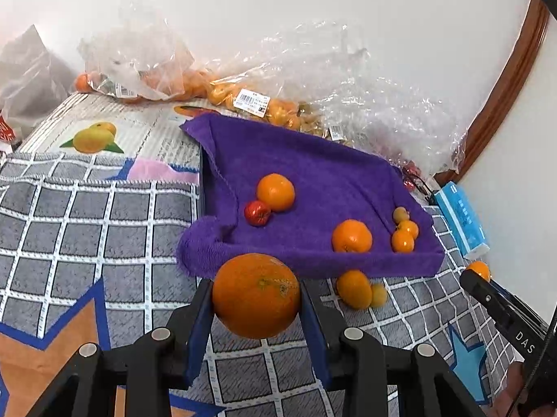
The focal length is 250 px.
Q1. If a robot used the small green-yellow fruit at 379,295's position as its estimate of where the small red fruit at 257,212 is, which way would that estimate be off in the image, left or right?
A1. right

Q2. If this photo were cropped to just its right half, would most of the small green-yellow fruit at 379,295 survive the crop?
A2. yes

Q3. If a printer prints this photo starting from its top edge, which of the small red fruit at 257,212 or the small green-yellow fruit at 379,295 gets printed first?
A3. the small red fruit

